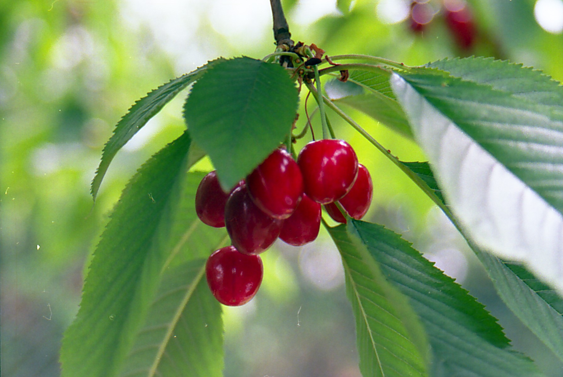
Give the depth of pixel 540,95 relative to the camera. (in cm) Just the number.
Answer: 25.7
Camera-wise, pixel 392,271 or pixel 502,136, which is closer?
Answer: pixel 502,136
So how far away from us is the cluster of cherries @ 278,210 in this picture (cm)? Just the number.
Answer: 24.0
